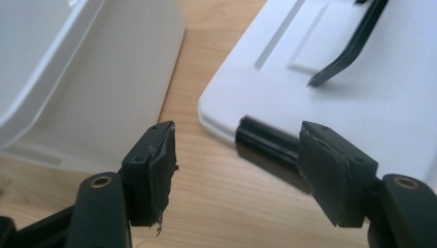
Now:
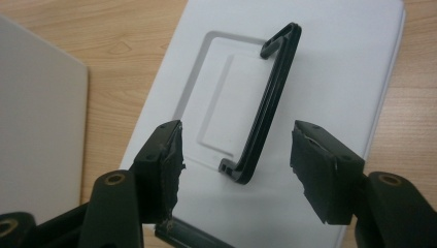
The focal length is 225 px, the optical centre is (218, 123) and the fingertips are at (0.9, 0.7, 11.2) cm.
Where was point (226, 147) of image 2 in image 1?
[317, 65]
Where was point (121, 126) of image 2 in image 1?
[207, 67]
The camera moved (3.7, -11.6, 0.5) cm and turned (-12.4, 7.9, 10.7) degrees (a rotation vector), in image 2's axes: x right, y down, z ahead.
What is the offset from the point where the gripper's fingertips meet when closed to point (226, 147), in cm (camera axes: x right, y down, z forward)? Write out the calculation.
In image 1: (317, 65)
Lens distortion: small
With the camera's turn undone = (317, 65) rotated by (12.4, -7.9, -10.7) degrees = (272, -2)
Shift in y = -2 - 147 = -149 px
Pixels from centre = -2 - 123 = -125 px
Depth = (focal length * move down - pixels from centre * move ahead) / shift = (225 * (-11.6) - (-125) * 0.5) / (-149) = (-2610 - (-62.5)) / (-149) = -2547.5 / (-149) = 17.1 cm
Right of the camera = (x - centre x) * depth / focal length = (226 - 218) * 17.1 / 225 = 0.6 cm
Down from the camera = (y - centre y) * depth / focal length = (147 - 123) * 17.1 / 225 = 1.8 cm
Offset = (right, down, depth) - fingertips = (0.6, 1.8, 17.1) - (0.9, 0.7, 11.2) = (-0.3, 1.1, 5.9) cm
Between the fingers? no
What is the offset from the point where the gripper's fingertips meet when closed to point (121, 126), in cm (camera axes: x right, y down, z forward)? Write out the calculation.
In image 1: (207, 67)
Lens distortion: small
With the camera's turn undone = (207, 67) rotated by (12.4, -7.9, -10.7) degrees = (157, 16)
Shift in y = 16 - 126 = -110 px
Pixels from centre = 16 - 123 = -107 px
Depth = (focal length * move down - pixels from centre * move ahead) / shift = (225 * (-11.6) - (-107) * 0.5) / (-110) = (-2610 - (-53.5)) / (-110) = -2556.5 / (-110) = 23.2 cm
Right of the camera = (x - centre x) * depth / focal length = (121 - 218) * 23.2 / 225 = -10.0 cm
Down from the camera = (y - centre y) * depth / focal length = (126 - 123) * 23.2 / 225 = 0.3 cm
Offset = (right, down, depth) - fingertips = (-10.0, 0.3, 23.2) - (0.9, 0.7, 11.2) = (-10.9, -0.4, 12.0) cm
Between the fingers? no
